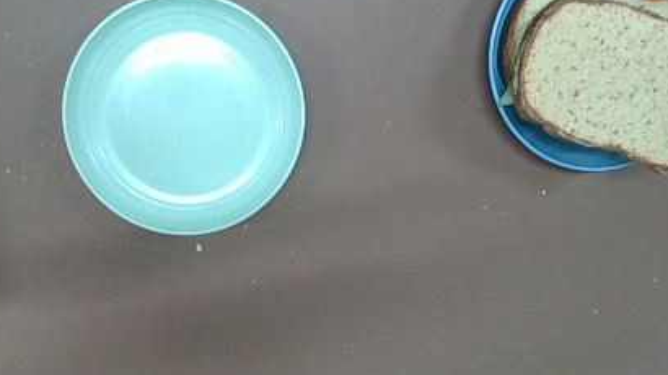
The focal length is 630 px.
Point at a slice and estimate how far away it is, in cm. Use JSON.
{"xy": [615, 75], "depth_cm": 48.9}
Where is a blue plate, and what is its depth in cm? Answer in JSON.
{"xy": [183, 100], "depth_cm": 53.3}
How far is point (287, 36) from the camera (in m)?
0.533
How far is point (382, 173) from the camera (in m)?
0.557
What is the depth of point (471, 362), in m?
0.592
